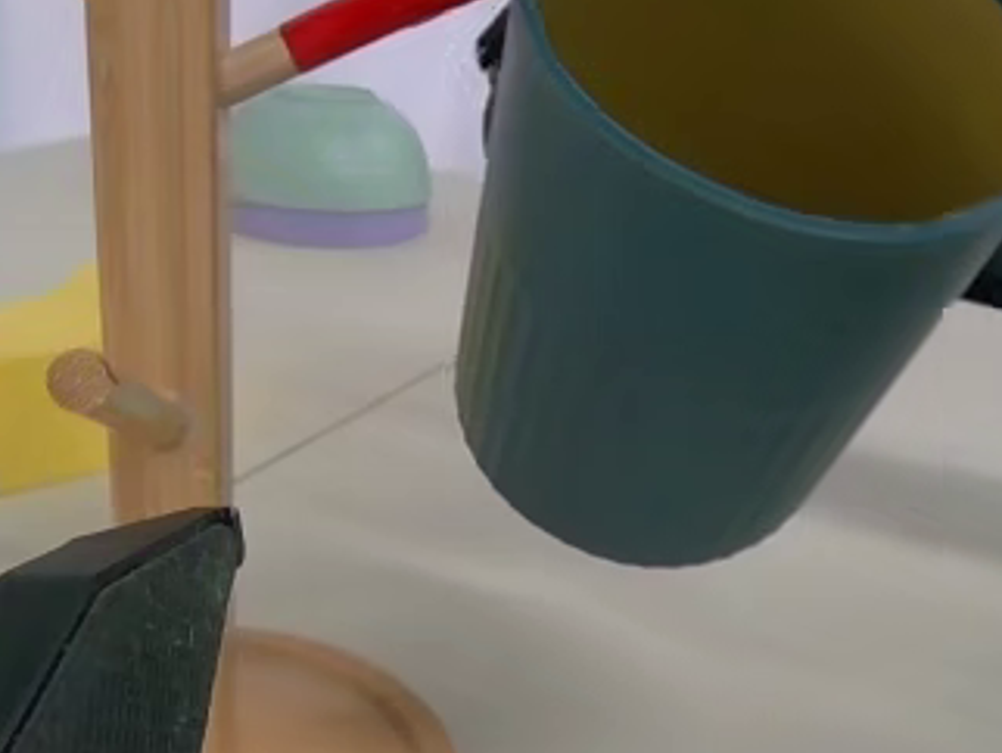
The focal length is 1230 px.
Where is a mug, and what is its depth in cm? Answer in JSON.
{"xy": [745, 225], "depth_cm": 15.9}
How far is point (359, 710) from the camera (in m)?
0.311
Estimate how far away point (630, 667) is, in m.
0.351
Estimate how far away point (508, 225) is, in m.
0.190
